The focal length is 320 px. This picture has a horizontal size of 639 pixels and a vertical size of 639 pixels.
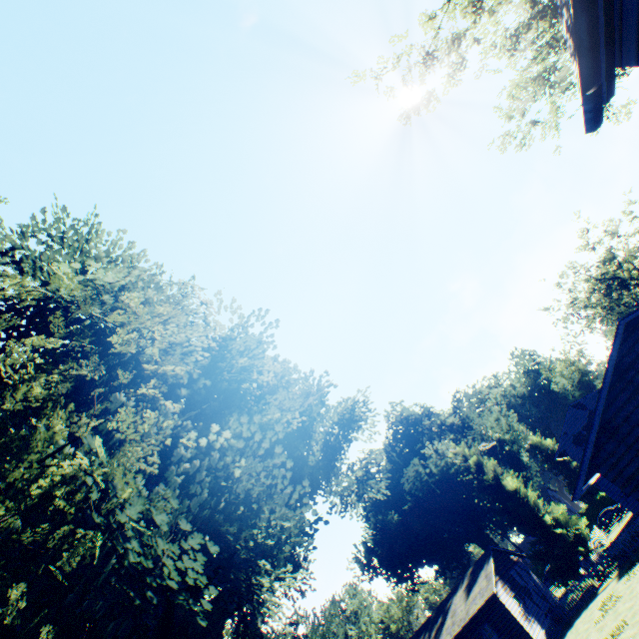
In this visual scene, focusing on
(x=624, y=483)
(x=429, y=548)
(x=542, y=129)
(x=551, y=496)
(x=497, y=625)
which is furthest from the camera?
(x=551, y=496)

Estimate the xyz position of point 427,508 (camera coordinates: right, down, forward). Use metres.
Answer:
(13.84, 24.17, 40.81)

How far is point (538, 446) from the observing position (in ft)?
212

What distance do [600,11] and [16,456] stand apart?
12.0 metres

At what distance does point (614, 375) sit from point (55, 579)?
24.3 m

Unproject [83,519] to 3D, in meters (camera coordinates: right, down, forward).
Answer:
(-8.04, 6.81, 10.88)

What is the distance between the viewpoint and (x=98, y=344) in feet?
52.5

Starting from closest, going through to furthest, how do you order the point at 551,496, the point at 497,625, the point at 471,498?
the point at 497,625 < the point at 471,498 < the point at 551,496

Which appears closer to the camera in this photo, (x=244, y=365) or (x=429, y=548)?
(x=244, y=365)

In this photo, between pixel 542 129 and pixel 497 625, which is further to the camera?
pixel 497 625

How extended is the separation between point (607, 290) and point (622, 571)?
118 feet

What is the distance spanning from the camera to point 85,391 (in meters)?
14.9

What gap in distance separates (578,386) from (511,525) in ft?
207

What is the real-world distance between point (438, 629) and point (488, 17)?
42723mm

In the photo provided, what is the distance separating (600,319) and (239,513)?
55.0 meters

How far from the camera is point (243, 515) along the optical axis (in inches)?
680

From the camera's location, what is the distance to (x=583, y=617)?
23344 millimetres

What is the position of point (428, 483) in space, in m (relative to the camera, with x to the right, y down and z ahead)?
(13.90, 20.88, 40.62)

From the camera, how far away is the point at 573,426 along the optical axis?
37.7 m

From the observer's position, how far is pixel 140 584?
15.6 metres

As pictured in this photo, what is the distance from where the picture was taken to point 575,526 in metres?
30.5

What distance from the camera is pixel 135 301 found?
11.7 meters

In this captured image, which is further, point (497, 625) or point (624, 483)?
point (497, 625)
